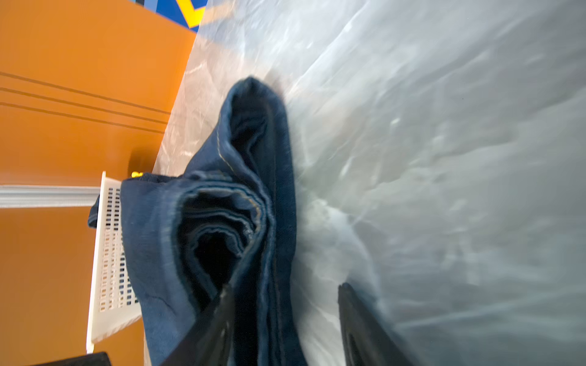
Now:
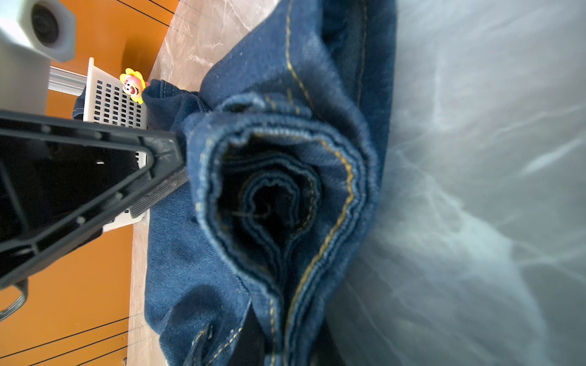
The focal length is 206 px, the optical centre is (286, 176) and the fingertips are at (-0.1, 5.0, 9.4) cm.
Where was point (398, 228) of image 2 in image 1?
[307, 228]
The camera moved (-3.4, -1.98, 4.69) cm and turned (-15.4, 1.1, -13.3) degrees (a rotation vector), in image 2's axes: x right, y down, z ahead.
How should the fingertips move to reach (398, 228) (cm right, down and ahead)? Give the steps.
In image 1: (307, 228)
Lens distortion: small
Without the rotation = (307, 228) rotated by (15.4, -1.1, 13.3) degrees = (297, 175)
Parallax in x = 297 - 398 = -101 px
Pixels from centre = 297 - 286 = 11 px
Depth = (focal length · move right - pixels from centre · move ahead) / parallax = (206 · (-3.4) - 11 · 4.69) / (-101) = (-700.4 - 51.59) / (-101) = -751.99 / (-101) = 7.4 cm
Right of the camera ≈ 4.1 cm
Down from the camera ≈ 1.7 cm
Offset = (right, down, depth) - fingertips = (4.1, 1.7, 7.4) - (-0.1, 5.0, 9.4) = (4.2, -3.3, -2.0) cm
Between the fingers? no
